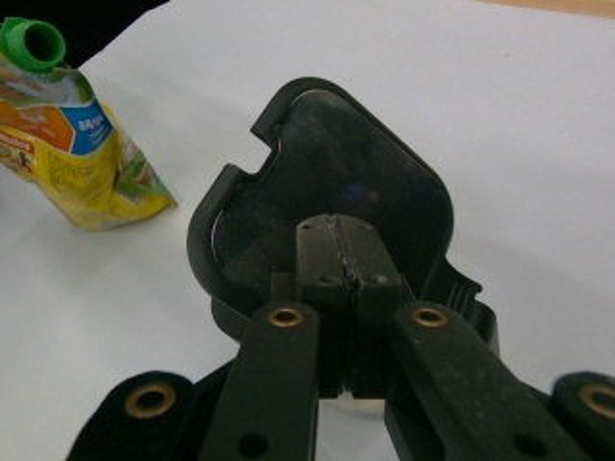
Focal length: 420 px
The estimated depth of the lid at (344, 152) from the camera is 136 mm.
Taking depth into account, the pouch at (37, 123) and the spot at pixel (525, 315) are 277 mm apart.
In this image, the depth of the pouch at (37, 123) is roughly 229 mm.
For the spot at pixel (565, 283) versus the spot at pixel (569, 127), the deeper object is the spot at pixel (569, 127).
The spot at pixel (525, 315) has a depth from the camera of 205 mm.
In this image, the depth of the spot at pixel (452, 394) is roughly 55 mm.
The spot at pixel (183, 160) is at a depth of 347 mm.
